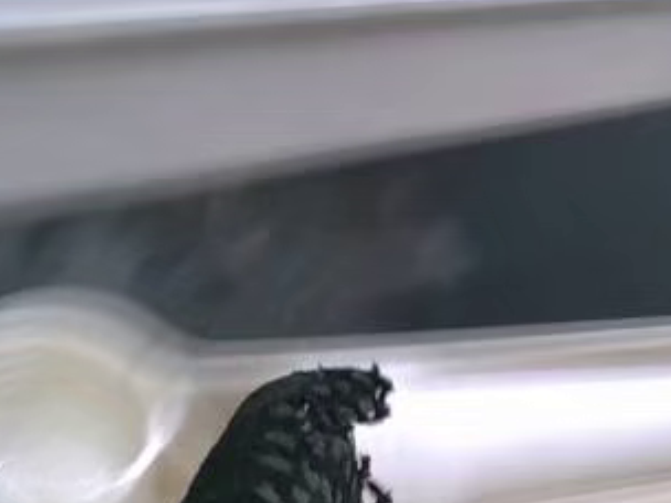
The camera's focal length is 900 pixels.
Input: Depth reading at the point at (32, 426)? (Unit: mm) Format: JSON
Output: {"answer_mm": 216}
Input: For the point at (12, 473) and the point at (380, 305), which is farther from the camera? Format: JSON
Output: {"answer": "point at (380, 305)"}
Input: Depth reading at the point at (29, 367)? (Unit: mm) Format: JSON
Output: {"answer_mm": 220}
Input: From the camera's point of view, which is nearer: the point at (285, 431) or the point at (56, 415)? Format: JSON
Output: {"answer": "point at (285, 431)"}
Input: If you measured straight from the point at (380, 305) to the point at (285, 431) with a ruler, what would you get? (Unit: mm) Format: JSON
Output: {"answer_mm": 210}
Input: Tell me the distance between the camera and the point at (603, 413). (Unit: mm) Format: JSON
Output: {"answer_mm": 213}
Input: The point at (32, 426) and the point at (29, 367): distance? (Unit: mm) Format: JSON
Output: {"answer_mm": 14}
